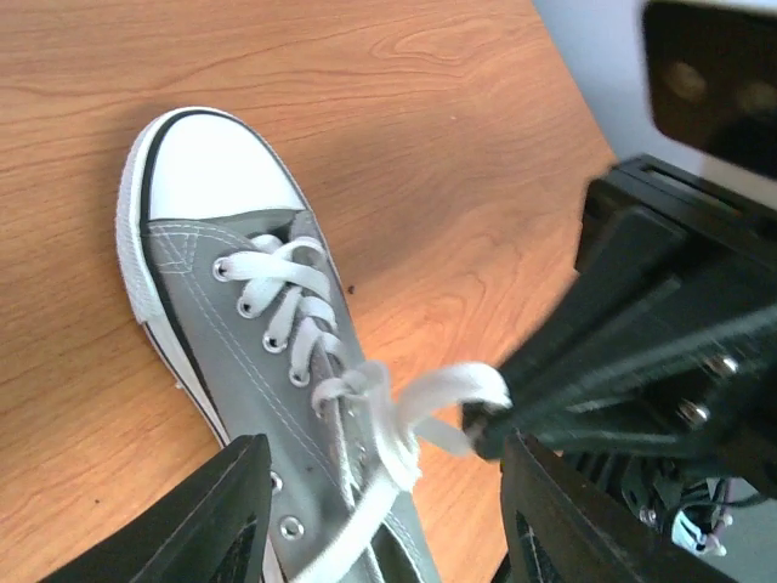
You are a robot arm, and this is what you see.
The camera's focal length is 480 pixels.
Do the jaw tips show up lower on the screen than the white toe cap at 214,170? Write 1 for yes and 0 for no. 1
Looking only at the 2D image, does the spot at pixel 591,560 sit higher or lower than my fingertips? lower
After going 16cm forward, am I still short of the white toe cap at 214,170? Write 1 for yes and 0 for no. 0
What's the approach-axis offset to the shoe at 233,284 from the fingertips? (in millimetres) about 89mm
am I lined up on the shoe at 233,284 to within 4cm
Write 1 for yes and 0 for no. 0
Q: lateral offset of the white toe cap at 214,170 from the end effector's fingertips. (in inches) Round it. left: 3in
